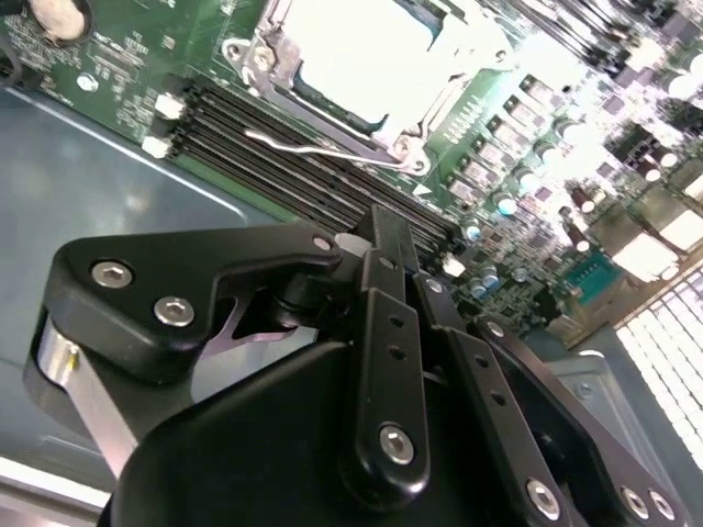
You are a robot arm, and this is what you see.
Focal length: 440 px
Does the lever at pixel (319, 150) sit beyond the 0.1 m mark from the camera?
yes

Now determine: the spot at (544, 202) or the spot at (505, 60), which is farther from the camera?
the spot at (544, 202)

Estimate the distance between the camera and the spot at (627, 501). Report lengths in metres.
approximately 0.08 m

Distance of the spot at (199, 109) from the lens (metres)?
approximately 0.19 m

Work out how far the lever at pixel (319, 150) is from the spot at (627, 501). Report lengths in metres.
approximately 0.17 m

